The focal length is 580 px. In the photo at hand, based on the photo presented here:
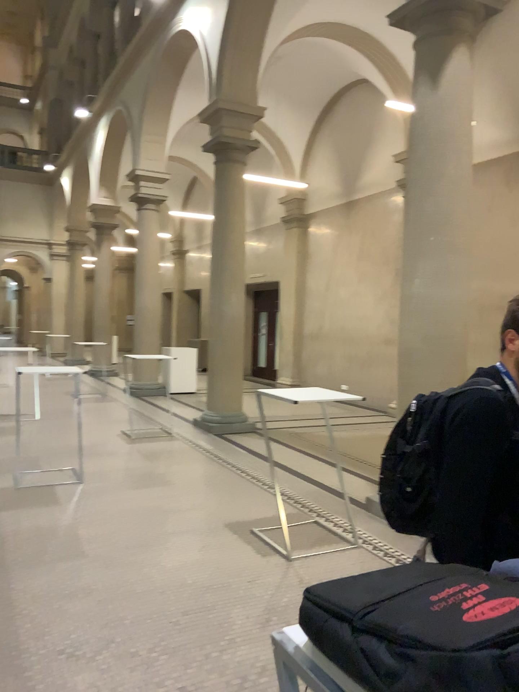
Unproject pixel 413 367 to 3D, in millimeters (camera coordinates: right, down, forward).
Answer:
(1245, 234, 4625)

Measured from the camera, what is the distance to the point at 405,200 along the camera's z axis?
4.65 m

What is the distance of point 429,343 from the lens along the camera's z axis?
459 centimetres

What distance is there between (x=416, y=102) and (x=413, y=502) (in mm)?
3848

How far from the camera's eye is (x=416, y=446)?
174cm

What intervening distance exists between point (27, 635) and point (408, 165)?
4115mm

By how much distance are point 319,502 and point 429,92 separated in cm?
342

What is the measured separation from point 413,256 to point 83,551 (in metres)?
3.27

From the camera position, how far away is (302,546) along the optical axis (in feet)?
13.5

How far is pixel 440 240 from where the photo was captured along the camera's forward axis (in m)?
4.55

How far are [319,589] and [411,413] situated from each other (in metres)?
0.95

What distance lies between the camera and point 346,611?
2.78ft

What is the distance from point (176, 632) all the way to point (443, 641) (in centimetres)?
262

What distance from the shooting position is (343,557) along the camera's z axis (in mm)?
3932

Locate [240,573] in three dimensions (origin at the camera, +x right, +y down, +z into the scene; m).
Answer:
(-0.11, 1.49, 3.66)

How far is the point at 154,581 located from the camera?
3510 millimetres

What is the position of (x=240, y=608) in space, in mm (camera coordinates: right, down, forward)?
(-100, 1509, 3223)

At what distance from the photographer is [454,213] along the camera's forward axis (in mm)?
4566
